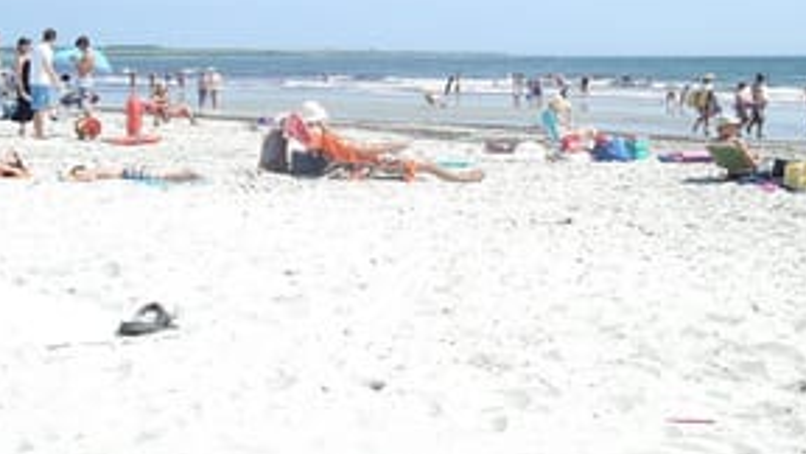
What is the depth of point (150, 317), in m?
5.066
